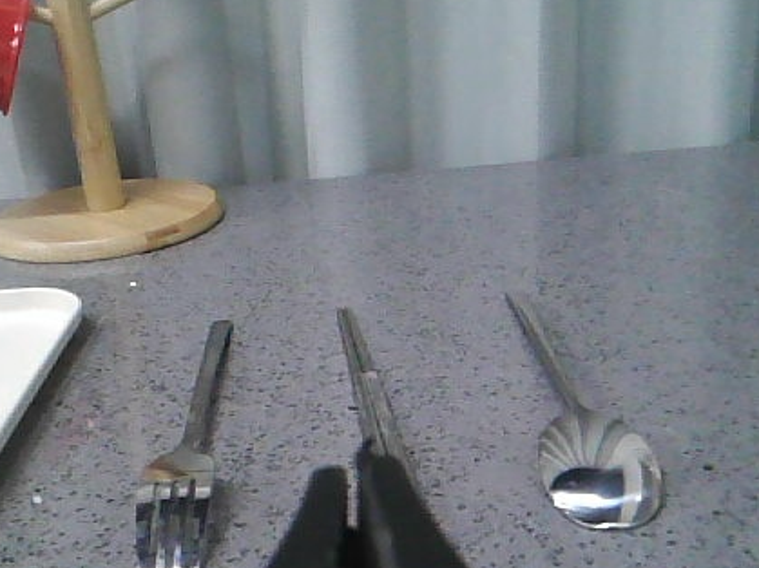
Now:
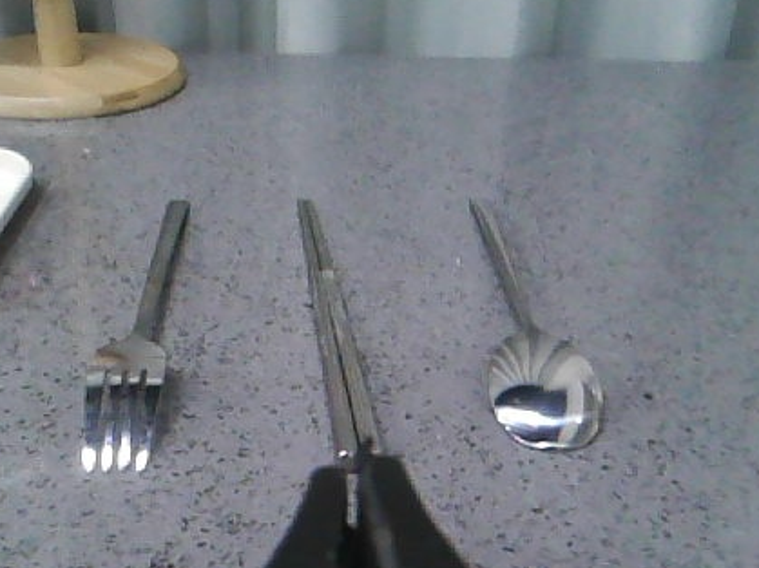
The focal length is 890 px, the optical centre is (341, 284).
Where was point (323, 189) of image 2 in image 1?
[361, 297]
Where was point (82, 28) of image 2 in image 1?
[125, 175]
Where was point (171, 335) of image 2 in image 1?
[219, 448]
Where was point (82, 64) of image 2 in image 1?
[126, 206]
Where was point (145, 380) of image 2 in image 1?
[194, 490]
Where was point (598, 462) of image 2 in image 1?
[663, 537]
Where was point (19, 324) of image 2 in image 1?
[72, 450]
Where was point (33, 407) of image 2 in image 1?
[87, 529]
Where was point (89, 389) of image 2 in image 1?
[140, 505]
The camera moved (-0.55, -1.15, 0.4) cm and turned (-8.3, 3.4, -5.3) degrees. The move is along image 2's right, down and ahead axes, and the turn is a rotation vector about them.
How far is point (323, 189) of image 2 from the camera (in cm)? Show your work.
In image 1: (361, 297)
Lens distortion: small
With the camera's turn undone = (361, 297) rotated by (8.3, -3.4, 5.3) degrees = (313, 167)
Parallax in y = 167 − 189 = -22 px
Pixels from centre = 167 − 284 = -117 px
Depth = (focal length × move down − pixels from centre × move ahead) / parallax = (890 × (-1.15) − (-117) × 0.4) / (-22) = (-1023.5 − (-46.8)) / (-22) = -976.7 / (-22) = 44.4 cm
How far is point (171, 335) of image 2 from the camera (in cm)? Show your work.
In image 1: (219, 448)
Lens distortion: small
With the camera's turn undone = (219, 448) rotated by (8.3, -3.4, 5.3) degrees = (158, 304)
Parallax in y = 304 − 335 = -31 px
Pixels from centre = 304 − 284 = 20 px
Depth = (focal length × move down − pixels from centre × move ahead) / parallax = (890 × (-1.15) − 20 × 0.4) / (-31) = (-1023.5 − 8) / (-31) = -1031.5 / (-31) = 33.3 cm
